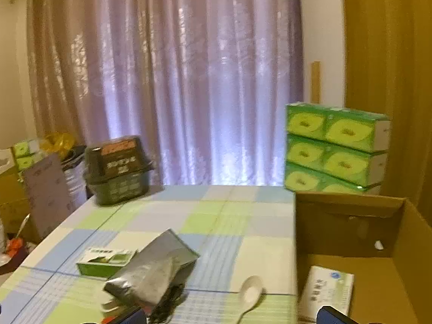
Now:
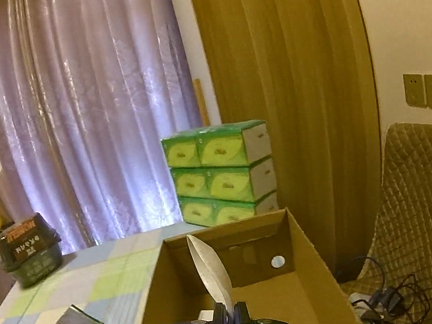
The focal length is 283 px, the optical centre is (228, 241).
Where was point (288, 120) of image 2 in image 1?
[400, 125]
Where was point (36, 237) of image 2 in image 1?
[133, 158]
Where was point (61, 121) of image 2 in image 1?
[162, 63]
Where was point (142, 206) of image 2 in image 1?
[220, 166]
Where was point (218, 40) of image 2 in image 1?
[358, 33]
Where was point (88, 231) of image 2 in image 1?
[160, 174]
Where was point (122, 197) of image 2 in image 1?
[204, 151]
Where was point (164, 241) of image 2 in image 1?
[295, 192]
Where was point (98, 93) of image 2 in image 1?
[207, 46]
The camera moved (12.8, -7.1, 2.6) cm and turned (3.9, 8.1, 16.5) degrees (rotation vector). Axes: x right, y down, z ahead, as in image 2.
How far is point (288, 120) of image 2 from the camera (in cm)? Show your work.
Match in image 1: (400, 125)
Lens distortion: too large to triangulate
Depth by eye ≈ 71.8 cm
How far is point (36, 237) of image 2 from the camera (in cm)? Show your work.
Match in image 1: (133, 158)
Lens distortion: too large to triangulate
Depth by eye ≈ 65.9 cm
